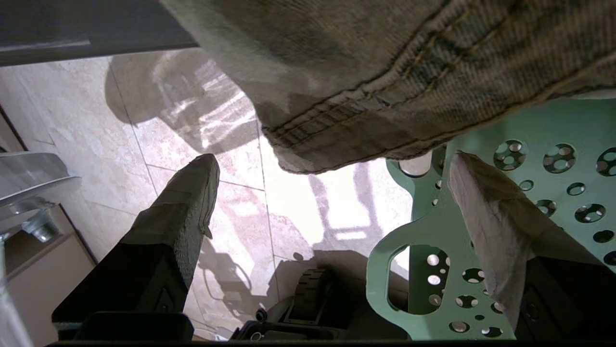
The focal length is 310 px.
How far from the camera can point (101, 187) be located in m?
0.92

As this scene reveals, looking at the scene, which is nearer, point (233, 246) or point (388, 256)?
point (388, 256)

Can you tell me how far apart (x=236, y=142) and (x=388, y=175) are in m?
0.31

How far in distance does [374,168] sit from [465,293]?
30.0cm

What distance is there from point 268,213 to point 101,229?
0.72 metres

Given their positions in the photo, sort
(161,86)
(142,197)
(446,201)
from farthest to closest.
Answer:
(142,197), (161,86), (446,201)

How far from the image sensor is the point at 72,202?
3.416 ft

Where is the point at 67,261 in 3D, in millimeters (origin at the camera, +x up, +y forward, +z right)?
(-320, 1121, -890)

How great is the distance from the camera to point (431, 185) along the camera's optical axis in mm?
531

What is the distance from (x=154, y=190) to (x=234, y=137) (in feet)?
1.14

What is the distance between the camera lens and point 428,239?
26.0cm

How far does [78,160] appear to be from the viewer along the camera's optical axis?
88.3 centimetres

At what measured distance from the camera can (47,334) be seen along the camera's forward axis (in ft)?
3.58

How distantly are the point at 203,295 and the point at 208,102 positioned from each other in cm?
73.1

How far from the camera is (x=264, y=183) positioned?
2.209ft

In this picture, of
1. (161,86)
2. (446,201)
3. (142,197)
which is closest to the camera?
(446,201)

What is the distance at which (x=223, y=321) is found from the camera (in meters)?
1.11

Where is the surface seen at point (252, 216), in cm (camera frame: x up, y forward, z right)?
(-10.3, 74.7, -14.1)

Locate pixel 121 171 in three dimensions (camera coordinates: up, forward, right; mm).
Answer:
(5, 840, -518)

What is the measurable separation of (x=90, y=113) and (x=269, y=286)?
0.64m

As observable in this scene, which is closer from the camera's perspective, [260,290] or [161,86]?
[161,86]

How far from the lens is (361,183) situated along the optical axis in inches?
23.07

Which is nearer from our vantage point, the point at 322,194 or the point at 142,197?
the point at 322,194
